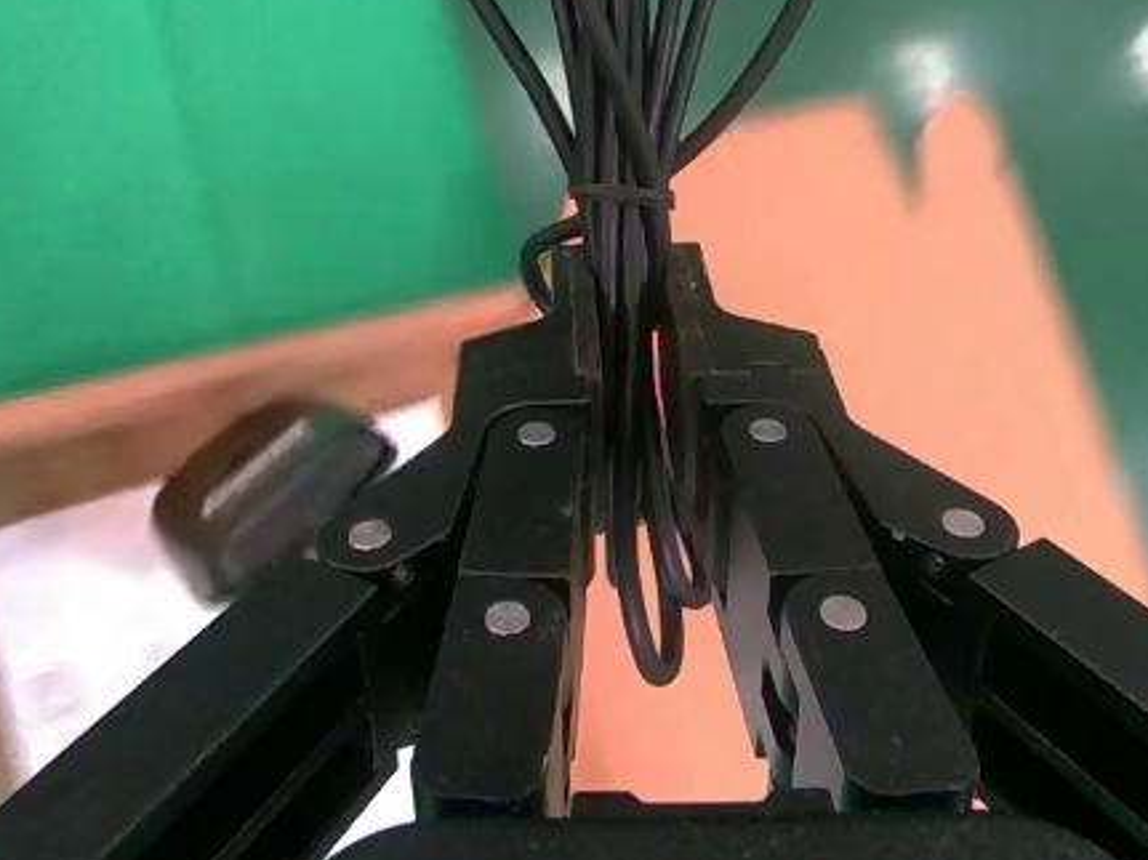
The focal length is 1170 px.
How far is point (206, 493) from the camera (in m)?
0.31
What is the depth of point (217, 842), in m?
0.08
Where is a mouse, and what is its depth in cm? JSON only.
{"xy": [267, 488], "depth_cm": 31.2}
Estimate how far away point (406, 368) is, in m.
0.35
